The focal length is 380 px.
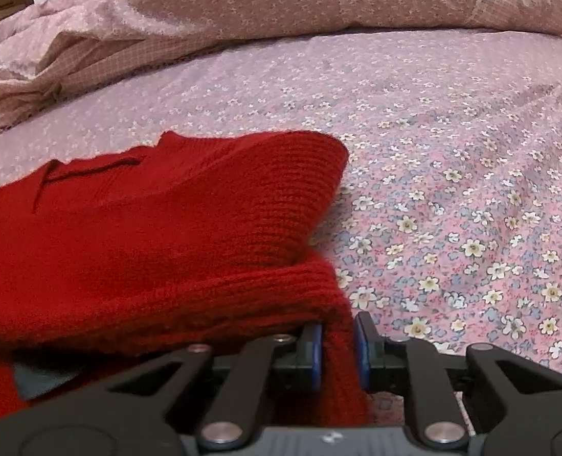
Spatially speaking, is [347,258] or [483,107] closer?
[347,258]

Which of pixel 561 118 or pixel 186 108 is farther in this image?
pixel 186 108

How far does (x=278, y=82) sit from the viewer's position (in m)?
0.423

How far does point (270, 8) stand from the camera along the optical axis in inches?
21.02

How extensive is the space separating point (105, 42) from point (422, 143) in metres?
0.559

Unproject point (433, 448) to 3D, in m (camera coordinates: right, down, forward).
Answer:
(0.023, 0.036, 0.050)

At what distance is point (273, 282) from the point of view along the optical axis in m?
0.121

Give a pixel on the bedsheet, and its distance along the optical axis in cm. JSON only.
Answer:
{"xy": [508, 203], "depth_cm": 19.3}

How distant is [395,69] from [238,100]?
0.182 m

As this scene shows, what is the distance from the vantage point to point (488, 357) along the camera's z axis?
77 mm

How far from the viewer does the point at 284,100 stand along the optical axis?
375 millimetres

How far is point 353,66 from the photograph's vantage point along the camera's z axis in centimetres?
42.0

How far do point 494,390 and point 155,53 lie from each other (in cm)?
65.7

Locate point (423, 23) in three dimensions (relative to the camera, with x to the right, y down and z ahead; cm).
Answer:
(22.6, -34.7, 53.8)

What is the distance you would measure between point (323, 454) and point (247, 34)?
2.075 ft

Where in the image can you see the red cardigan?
(139, 244)

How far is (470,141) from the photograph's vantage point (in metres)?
0.246

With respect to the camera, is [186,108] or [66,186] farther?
[186,108]

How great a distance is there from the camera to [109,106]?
0.486m
